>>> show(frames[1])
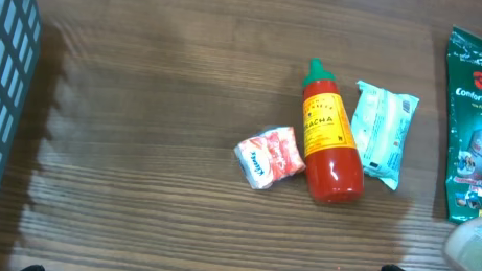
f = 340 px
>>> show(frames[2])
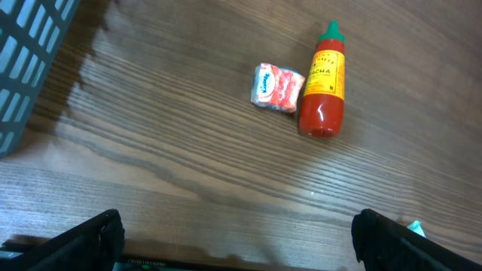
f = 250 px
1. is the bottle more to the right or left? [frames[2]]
right
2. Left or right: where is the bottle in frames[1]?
right
